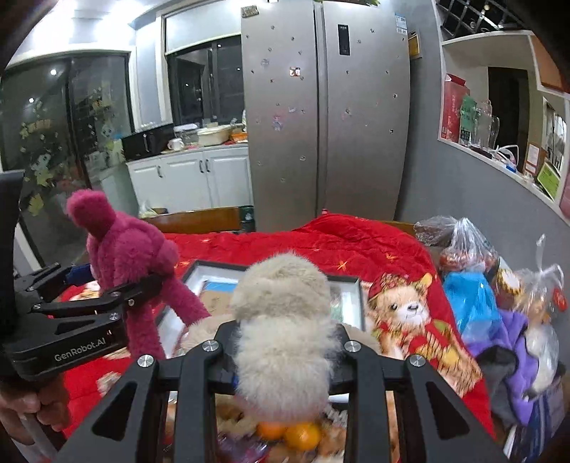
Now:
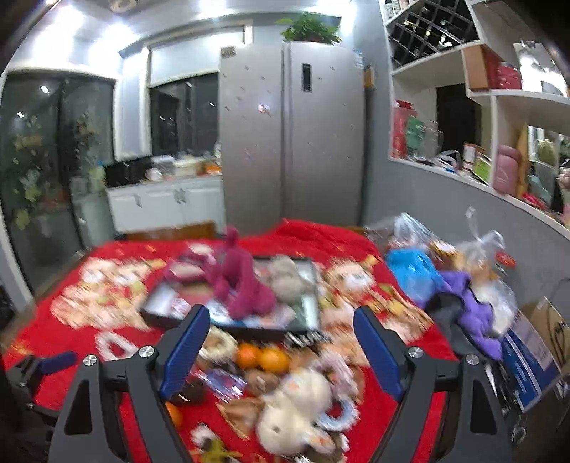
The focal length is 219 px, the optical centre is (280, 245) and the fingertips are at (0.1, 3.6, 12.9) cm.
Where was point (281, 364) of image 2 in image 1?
[310, 442]
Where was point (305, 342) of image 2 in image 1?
[343, 422]
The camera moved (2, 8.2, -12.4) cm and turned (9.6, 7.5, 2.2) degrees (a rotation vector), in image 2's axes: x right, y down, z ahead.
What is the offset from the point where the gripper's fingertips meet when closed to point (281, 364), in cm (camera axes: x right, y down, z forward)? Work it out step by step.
In image 1: (310, 442)
Lens distortion: too large to triangulate
Depth by eye ≈ 25.0 cm
Right of the camera ≈ 0.1 cm
Down from the camera ≈ 15.0 cm
From the fingertips = (right, down, depth) − fingertips = (0.1, 15.0, 25.0) − (0.1, 3.6, 12.9) = (0.0, 11.4, 12.1) cm
Would closing now pinch that exact spot? no
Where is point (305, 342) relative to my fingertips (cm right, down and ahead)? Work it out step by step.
In image 1: (343, 422)
Lens distortion: too large to triangulate
Depth by eye ≈ 27.6 cm
Right of the camera ≈ 3.4 cm
Down from the camera ≈ 13.2 cm
From the fingertips = (right, down, depth) − fingertips = (3.4, 13.2, 27.6) − (0.1, 3.6, 12.9) = (3.3, 9.6, 14.7) cm
Would closing now pinch that exact spot? no
